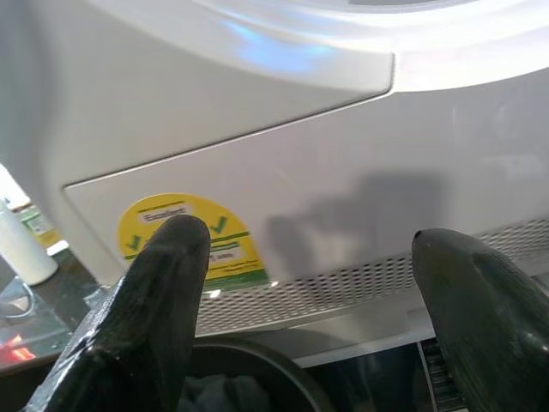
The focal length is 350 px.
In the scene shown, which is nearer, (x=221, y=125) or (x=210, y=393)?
(x=221, y=125)

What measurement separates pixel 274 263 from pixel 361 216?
67 mm

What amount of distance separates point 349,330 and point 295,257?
0.142m

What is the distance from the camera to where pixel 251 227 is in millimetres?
215

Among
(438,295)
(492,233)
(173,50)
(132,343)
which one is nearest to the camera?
(132,343)

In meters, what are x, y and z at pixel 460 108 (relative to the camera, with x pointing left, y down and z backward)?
(-0.090, -0.047, -0.172)

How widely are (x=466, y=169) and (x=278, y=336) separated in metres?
0.213

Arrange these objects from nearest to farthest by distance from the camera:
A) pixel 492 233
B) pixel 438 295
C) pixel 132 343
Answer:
1. pixel 132 343
2. pixel 438 295
3. pixel 492 233

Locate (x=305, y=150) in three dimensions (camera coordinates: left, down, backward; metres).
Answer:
(-0.014, -0.028, -0.182)

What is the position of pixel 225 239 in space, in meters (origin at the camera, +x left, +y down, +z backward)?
(0.033, 0.023, -0.220)

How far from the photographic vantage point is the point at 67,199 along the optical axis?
0.200 meters

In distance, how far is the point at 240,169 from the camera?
18.6cm

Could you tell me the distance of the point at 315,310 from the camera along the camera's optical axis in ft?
0.949

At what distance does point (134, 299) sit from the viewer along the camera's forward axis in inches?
2.42

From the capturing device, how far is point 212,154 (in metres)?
0.179

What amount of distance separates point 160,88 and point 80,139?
5.3 cm

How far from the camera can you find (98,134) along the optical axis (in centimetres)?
17.4

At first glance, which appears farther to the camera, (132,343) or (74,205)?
(74,205)

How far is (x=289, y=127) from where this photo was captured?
0.173 metres

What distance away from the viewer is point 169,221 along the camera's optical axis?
0.300ft

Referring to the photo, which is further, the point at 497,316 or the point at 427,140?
the point at 427,140

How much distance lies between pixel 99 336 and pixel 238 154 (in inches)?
5.24
